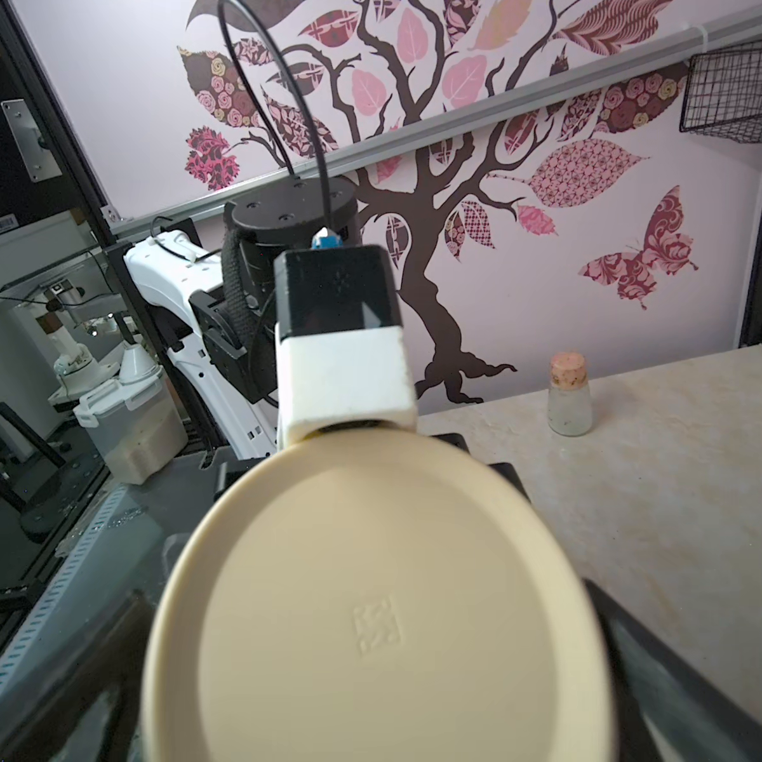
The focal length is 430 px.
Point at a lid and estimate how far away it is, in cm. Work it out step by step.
Position in the image: (375, 623)
Endpoints: (163, 595), (587, 595)
Size in pixels = 587 - 163 = 424 px
True size ≈ 7.5 cm
Depth = focal length · true size / size in pixels = 430 · 7.5 / 424 = 7.6 cm
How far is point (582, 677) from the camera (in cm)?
6.8
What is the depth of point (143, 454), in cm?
84.5
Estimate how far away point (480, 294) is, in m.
0.747
